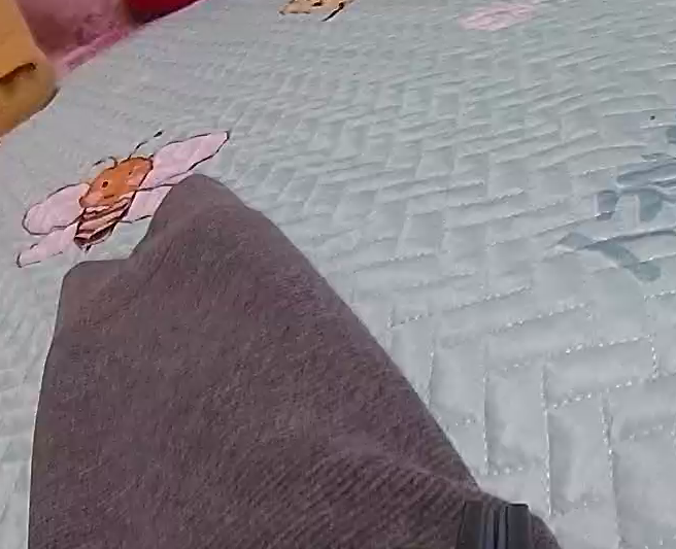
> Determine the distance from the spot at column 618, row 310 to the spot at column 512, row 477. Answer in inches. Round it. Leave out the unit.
3
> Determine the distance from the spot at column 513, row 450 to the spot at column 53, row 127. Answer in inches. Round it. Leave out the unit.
25
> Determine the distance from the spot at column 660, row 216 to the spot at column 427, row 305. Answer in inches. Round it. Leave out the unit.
3
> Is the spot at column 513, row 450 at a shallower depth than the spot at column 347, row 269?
Yes
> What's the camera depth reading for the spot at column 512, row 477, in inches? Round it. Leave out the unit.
7
